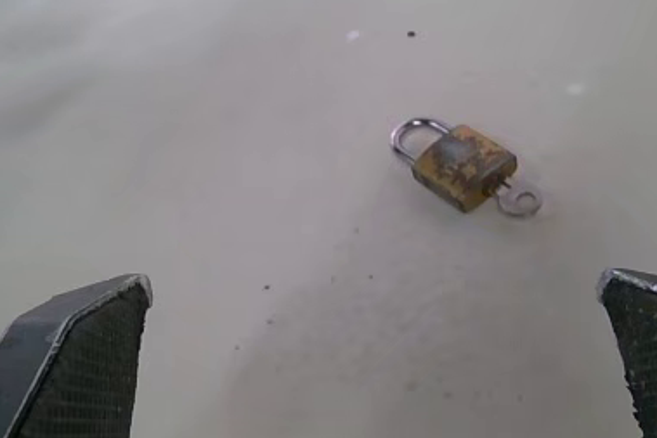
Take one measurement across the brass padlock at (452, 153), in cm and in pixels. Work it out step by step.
Physical size ~ 2.4 cm
Edge pixels: (429, 188), (470, 128)
Size in the image = sqrt((470 - 429)**2 + (188 - 128)**2) = 73 px
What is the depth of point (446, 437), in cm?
16.4
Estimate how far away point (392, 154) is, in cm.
23.1
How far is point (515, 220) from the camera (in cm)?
20.0
